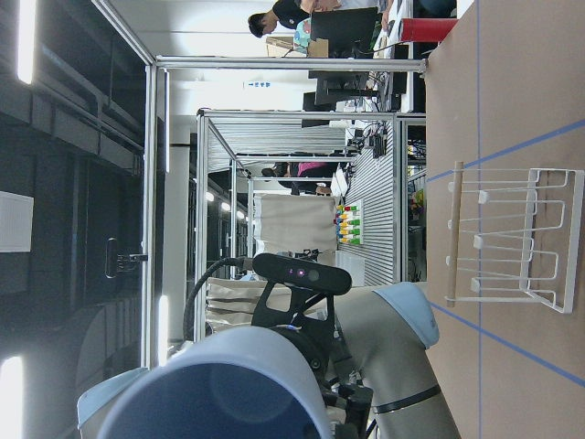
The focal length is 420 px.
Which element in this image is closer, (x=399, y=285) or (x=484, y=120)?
(x=399, y=285)

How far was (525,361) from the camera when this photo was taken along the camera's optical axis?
2.623 ft

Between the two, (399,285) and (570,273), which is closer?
(399,285)

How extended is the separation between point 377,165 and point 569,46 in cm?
159.2

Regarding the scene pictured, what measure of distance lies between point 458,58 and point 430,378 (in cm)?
97.4

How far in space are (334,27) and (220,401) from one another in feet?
7.103

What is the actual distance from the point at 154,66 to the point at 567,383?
1372 mm

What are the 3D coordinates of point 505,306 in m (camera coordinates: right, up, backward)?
(0.439, -0.184, -0.878)

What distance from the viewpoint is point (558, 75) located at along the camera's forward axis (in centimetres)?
70.7

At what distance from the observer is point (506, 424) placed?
2.834 ft

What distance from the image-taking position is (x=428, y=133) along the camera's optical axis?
1406mm

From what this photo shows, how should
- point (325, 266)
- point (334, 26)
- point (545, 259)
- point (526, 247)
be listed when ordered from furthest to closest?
point (334, 26) > point (526, 247) > point (545, 259) > point (325, 266)

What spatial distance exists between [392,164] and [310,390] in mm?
1864

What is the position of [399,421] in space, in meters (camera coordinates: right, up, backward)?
(0.108, -0.207, -0.430)

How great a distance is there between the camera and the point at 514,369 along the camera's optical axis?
83.7 cm

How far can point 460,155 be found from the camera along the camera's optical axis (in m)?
1.136

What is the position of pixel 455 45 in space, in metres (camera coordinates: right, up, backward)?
(0.448, 0.478, -1.168)

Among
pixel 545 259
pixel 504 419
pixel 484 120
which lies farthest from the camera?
pixel 484 120

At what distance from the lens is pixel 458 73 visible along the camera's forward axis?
1.152m

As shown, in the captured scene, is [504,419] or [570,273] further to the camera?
[504,419]

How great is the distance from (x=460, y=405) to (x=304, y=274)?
0.962 m

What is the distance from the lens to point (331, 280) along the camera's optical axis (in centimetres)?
36.8

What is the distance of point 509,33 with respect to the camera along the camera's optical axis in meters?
0.870
